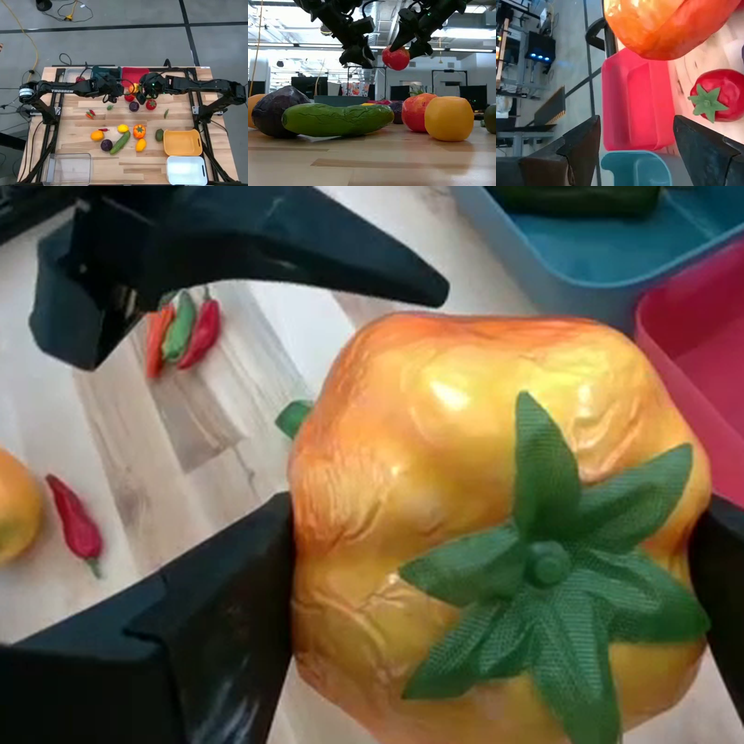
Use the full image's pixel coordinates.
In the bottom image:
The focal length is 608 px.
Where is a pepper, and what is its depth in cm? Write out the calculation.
Pixel: (497, 517)
Edges: (295, 531), (693, 531)
Size in pixels = 693 − 295 = 398 px
Real size ≈ 6.0 cm
Depth = focal length × real size / size in pixels = 608 × 6.0 / 398 = 9.2 cm
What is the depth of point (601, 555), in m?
0.086
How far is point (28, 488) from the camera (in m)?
0.337
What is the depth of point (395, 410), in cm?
8.7
